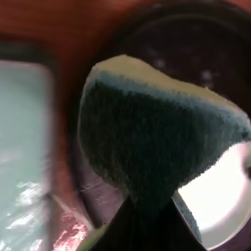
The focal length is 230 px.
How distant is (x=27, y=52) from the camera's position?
231 mm

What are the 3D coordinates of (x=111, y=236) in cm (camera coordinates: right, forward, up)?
(-0.3, 6.1, -3.0)

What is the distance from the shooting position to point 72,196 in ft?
0.787

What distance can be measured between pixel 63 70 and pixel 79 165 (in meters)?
0.099

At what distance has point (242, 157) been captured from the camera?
0.983 feet

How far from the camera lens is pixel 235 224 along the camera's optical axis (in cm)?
29.2

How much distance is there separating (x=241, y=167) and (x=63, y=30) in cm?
27.8

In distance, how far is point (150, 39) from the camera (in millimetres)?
263

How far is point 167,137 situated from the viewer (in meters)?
0.086

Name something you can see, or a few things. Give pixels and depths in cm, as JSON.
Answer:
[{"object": "dark green sponge", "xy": [154, 139], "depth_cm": 8.7}, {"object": "plate", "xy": [224, 188], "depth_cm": 28.9}]

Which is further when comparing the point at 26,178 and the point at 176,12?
the point at 176,12

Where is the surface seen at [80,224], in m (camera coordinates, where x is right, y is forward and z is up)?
(-0.046, 0.242, -0.103)

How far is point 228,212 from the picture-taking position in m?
0.290

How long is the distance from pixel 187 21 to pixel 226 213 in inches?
10.07

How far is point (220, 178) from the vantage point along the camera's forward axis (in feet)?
0.946

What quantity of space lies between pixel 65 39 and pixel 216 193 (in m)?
0.258

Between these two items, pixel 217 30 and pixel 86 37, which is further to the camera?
pixel 217 30
